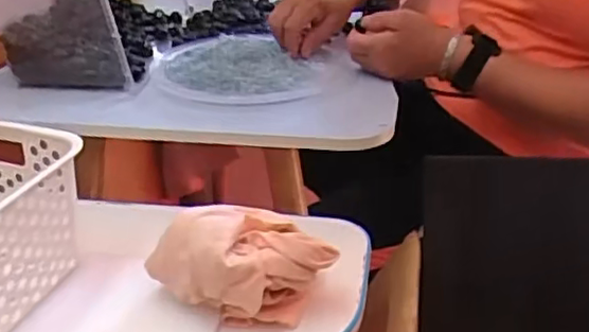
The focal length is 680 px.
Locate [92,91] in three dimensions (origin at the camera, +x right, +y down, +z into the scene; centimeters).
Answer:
(-23.2, -8.5, 80.0)

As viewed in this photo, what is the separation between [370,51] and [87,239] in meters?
0.378

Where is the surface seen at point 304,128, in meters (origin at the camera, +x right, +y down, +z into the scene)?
(0.011, -0.040, 0.737)

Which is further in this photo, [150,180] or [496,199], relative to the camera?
[150,180]

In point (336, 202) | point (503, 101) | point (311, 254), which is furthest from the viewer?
point (336, 202)

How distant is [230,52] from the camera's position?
2.724 feet

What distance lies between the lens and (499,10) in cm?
84.1

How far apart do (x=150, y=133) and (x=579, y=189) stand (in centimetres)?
44.8

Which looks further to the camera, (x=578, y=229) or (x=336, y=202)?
(x=336, y=202)

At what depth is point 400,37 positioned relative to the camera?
0.791m

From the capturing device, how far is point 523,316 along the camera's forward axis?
29.01 inches

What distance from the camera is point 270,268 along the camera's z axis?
52.0cm

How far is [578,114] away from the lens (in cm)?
71.5

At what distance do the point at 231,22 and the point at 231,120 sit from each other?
1.039 ft

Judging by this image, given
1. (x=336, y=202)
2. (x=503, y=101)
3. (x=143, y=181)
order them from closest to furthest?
(x=503, y=101) < (x=336, y=202) < (x=143, y=181)

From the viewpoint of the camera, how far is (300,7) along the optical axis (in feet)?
2.758

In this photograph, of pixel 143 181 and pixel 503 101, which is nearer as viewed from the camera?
pixel 503 101

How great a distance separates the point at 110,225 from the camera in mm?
688

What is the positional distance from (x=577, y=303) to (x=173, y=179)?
1026 millimetres

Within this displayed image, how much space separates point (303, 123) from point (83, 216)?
24.7 cm

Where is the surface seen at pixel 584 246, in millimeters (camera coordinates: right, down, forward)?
(314, 87, 715)

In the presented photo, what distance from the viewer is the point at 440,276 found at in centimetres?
73.6

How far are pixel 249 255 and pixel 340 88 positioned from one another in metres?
0.323
